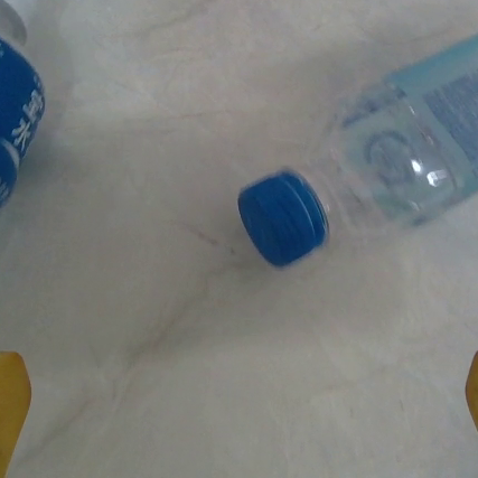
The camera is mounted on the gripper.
If a bug swapped left and right in a detector, which object would it wrongly call the right one, the blue cap at (283, 215) or the bottle at (430, 136)? The blue cap
Working right-to-left across the frame, which of the bottle at (430, 136) and the blue cap at (283, 215) gets handled last, the blue cap at (283, 215) or the bottle at (430, 136)? The blue cap
